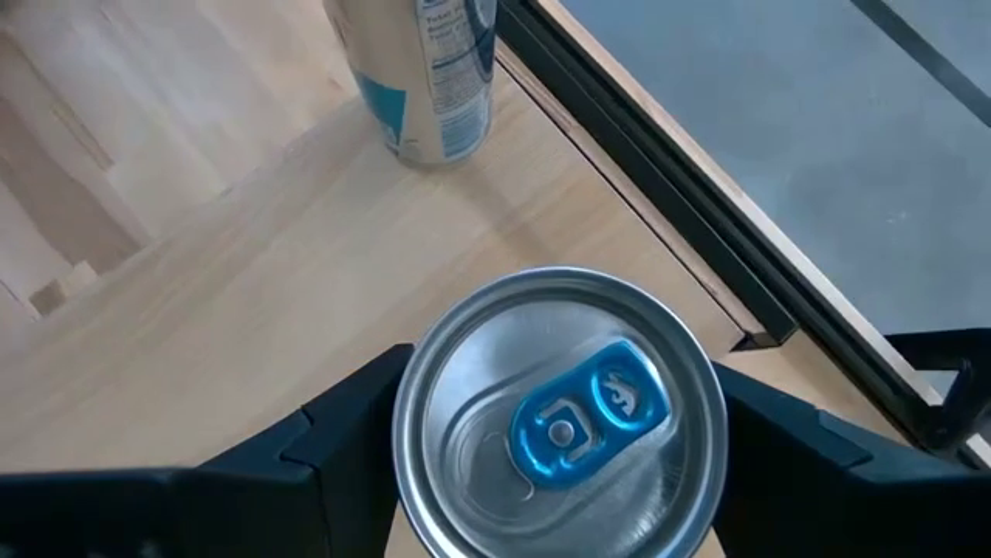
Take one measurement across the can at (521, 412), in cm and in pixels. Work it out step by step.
Physical size ≈ 5.2 cm
Opposite edges: (393, 414), (725, 411)
Size in the image = sqrt((725 - 393)^2 + (414 - 411)^2) = 332 px
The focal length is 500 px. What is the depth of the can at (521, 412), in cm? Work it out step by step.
Distance = focal length * physical size / size in the image = 500 * 5.2 / 332 = 7.8 cm
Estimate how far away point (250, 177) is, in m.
0.222
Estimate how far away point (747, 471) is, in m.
0.077
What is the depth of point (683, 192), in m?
0.383
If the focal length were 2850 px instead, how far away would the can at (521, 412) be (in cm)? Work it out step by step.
Distance = focal length * physical size / size in the image = 2850 * 5.2 / 332 = 44.6 cm
